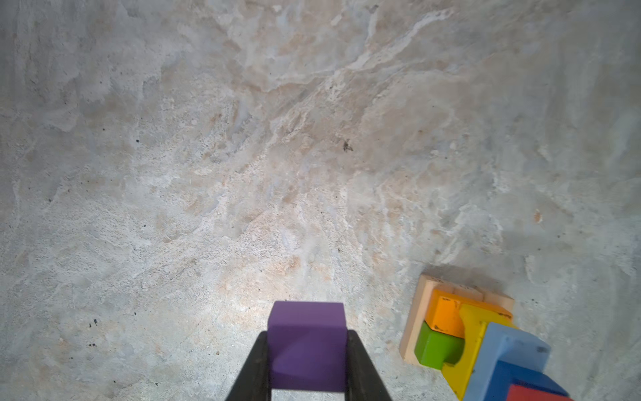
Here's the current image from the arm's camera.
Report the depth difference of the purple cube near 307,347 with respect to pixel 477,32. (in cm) About -10.5 cm.
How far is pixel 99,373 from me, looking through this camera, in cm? It's roughly 25.5 cm from the lens.
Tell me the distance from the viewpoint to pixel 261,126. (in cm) The depth is 21.3 cm.
